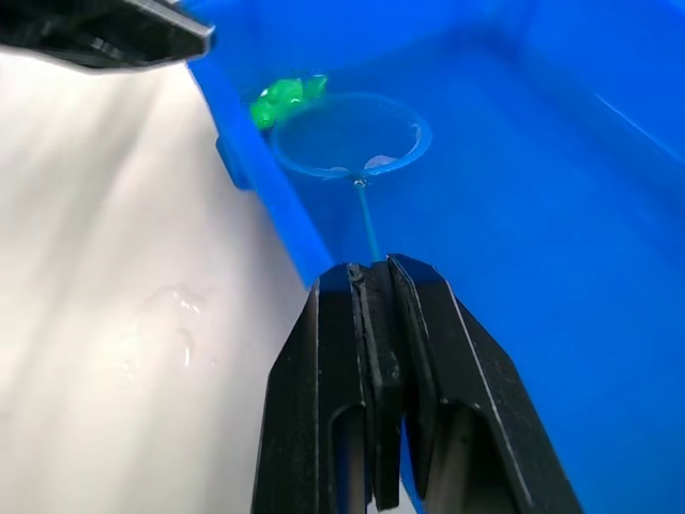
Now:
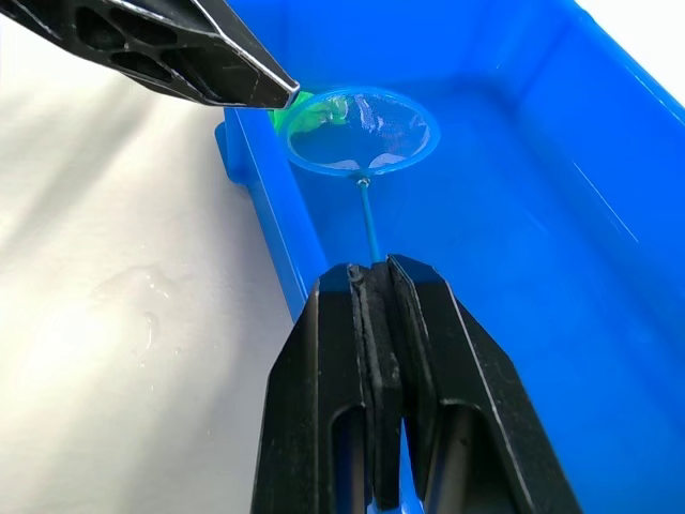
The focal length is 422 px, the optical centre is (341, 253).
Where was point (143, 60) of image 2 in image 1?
moved
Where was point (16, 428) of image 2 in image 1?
[80, 457]
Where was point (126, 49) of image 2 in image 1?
moved
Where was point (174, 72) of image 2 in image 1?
moved
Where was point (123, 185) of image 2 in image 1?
[139, 212]
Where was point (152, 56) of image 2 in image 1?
moved
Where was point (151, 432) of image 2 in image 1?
[201, 444]
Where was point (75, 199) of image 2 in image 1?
[97, 234]
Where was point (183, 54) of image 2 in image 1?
moved
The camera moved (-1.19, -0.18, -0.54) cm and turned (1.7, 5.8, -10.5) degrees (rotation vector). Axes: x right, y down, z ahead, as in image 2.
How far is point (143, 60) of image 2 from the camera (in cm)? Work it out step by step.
Match in image 1: it moved, so can't triangulate
Depth by eye ~ 9.1 cm
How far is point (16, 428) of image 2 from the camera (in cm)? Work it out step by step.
Match in image 1: (80, 457)
Lens distortion: small
Without the rotation = (80, 457) rotated by (-1.7, -5.8, 10.5) degrees = (-26, 429)
Parallax in x = -26 - 16 = -42 px
Pixels from centre = -26 - 341 = -367 px
Depth = (focal length * move right - pixels from centre * move ahead) / parallax = (422 * (-1.19) - (-367) * (-0.54)) / (-42) = (-502.18 - 198.18) / (-42) = -700.36 / (-42) = 16.7 cm
